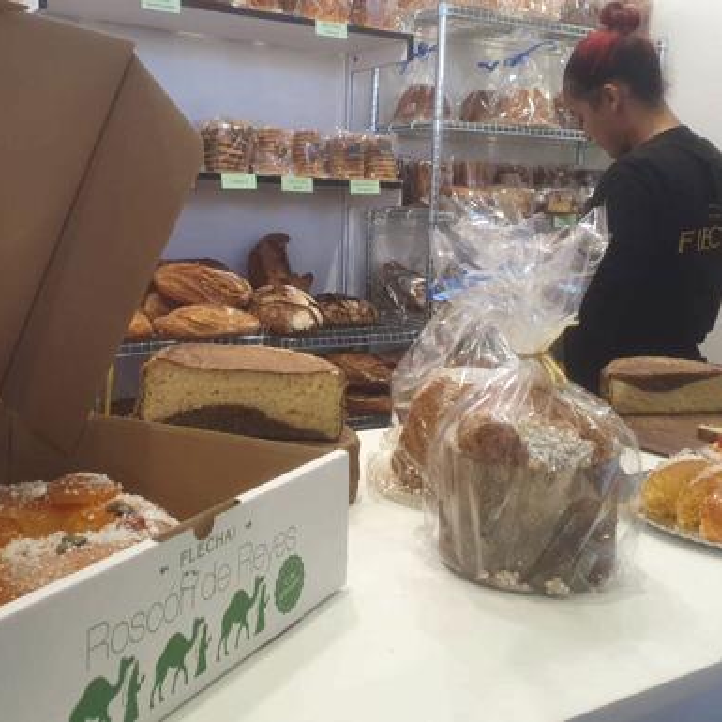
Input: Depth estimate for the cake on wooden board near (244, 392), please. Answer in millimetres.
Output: The camera is 1658 millimetres from the cake on wooden board near (244, 392).
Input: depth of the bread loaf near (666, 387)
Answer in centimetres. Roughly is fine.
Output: Depth: 229 centimetres.
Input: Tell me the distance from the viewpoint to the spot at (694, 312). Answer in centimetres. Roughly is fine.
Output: Its depth is about 272 centimetres.
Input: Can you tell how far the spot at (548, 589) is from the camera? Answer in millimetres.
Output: Roughly 1455 millimetres from the viewpoint.
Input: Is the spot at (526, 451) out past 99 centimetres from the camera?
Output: Yes
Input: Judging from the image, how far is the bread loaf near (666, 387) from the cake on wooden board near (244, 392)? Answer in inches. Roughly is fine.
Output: Close to 35 inches.
